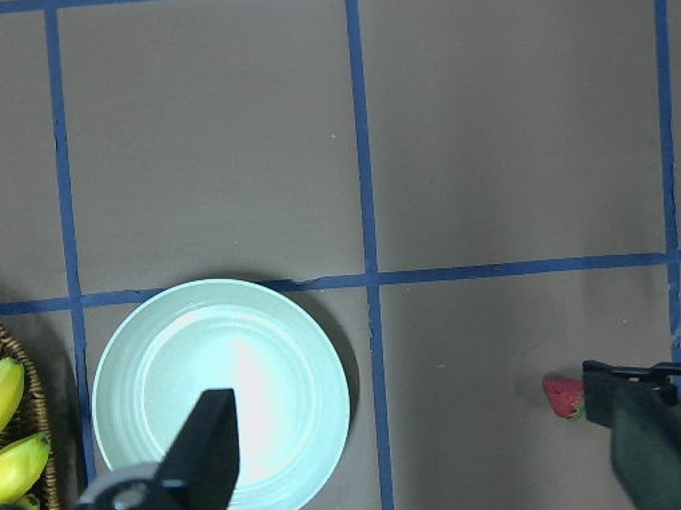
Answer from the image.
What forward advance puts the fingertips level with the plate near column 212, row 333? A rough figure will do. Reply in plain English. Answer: The approach-axis offset between the TCP and the plate near column 212, row 333 is 32 centimetres.
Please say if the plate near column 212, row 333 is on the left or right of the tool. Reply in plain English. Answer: Relative to my fingers, the plate near column 212, row 333 is on my left.
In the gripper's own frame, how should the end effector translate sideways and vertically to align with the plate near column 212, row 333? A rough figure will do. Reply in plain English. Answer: The in-plane displacement from the gripper axis to the plate near column 212, row 333 amounts to 15 centimetres to the left and 10 centimetres down.
